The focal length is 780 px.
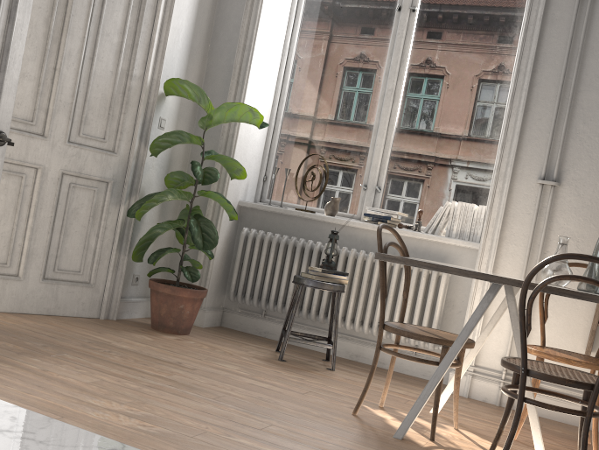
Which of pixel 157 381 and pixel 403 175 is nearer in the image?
pixel 157 381

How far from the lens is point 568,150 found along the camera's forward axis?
469 centimetres

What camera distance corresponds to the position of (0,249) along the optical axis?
14.6ft

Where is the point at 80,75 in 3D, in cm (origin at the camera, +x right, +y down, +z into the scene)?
(-134, -91, 468)

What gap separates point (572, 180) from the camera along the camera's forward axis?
4.67m

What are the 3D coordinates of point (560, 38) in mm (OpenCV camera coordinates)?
(1555, -1112, 4751)

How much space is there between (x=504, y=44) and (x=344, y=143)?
1286mm

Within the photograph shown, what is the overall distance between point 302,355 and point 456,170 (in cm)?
165

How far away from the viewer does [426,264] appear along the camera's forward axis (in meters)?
3.24

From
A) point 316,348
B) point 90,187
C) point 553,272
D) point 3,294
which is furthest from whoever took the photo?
point 316,348

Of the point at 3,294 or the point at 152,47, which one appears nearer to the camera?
the point at 3,294

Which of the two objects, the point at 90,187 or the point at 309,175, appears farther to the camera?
the point at 309,175

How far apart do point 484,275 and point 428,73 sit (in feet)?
8.91

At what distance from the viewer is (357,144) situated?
225 inches

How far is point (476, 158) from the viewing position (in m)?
5.38

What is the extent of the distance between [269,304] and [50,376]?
92.0 inches

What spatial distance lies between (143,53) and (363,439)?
2.90 metres

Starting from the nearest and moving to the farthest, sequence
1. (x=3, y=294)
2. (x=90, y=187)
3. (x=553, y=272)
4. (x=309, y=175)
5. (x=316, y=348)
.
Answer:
(x=553, y=272) < (x=3, y=294) < (x=90, y=187) < (x=316, y=348) < (x=309, y=175)

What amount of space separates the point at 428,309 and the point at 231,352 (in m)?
1.29

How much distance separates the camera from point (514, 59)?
17.5 ft

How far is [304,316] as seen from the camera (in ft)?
17.5

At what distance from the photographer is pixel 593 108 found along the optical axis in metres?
4.65

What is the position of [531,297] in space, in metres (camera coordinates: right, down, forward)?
(0.88, 0.28, 3.01)
